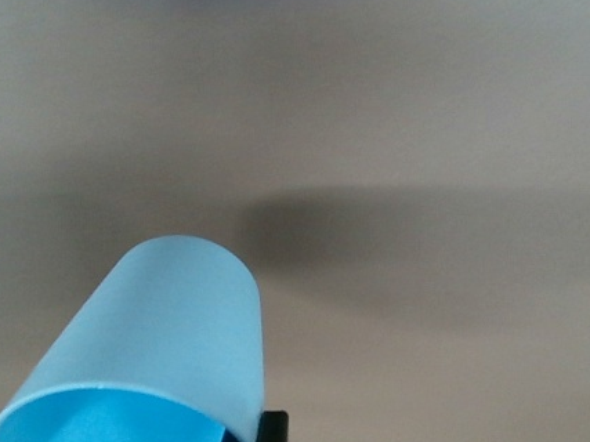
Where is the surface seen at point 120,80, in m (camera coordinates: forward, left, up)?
(0.222, 0.072, 0.058)

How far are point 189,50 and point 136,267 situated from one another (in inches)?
3.59

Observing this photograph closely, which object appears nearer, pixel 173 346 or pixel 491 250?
pixel 173 346

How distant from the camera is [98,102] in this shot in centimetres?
22.8

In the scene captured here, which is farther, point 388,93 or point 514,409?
point 514,409

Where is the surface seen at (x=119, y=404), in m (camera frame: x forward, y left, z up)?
(0.188, 0.063, -0.065)

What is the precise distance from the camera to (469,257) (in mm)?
244

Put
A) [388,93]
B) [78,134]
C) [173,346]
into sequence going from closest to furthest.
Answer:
1. [173,346]
2. [388,93]
3. [78,134]

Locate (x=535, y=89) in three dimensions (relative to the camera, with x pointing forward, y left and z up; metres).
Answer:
(0.205, -0.092, 0.050)

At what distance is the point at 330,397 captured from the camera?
0.298 metres

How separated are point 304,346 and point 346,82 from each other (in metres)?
0.140

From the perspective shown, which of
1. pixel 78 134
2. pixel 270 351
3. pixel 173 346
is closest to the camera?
pixel 173 346

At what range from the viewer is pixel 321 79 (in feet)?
0.699

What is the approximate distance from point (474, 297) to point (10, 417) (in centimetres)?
19.9

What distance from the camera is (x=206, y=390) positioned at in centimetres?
13.3

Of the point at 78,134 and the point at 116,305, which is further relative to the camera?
the point at 78,134

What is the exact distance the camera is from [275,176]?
0.235 m

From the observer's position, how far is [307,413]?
12.07 inches

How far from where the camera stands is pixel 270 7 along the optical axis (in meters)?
0.202

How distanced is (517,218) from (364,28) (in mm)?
105

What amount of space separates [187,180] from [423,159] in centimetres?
10.4

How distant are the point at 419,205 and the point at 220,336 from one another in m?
0.117

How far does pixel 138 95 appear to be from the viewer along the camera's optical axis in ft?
0.738
